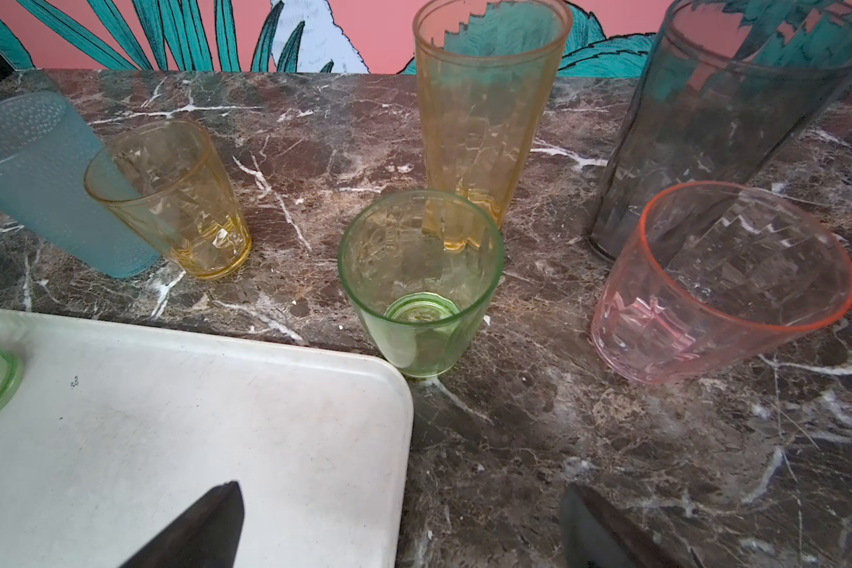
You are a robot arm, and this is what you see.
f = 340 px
Suppose the robot wants the tray at (x=143, y=414) dead centre in its view. Should it rotate the camera right or left?
Left.

Would the right arm have the shorter reach to the tray at (x=143, y=414), if arms stood at the photo's left and right edges?
No.

